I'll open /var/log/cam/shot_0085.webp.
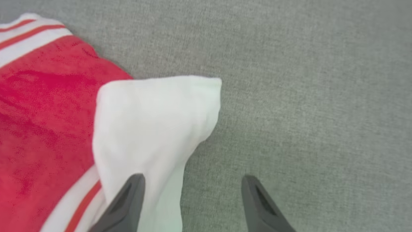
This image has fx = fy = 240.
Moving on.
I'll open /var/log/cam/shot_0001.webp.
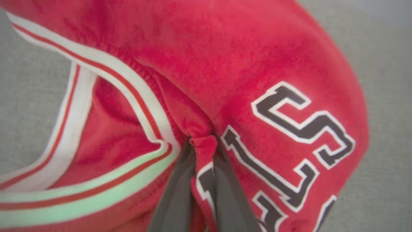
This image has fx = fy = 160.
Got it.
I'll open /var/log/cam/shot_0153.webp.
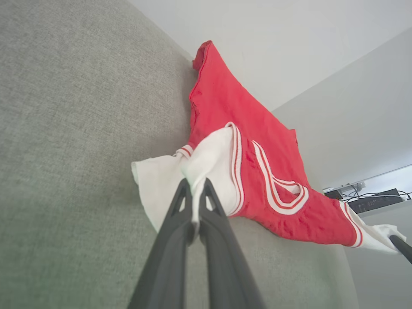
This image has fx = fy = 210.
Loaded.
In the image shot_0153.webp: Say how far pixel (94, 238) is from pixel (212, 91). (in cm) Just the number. 21.3
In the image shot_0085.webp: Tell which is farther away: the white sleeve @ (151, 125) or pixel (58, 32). pixel (58, 32)
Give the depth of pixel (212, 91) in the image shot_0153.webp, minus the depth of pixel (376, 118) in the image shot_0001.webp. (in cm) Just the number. 11.5
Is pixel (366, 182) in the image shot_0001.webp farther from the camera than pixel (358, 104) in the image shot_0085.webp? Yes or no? No
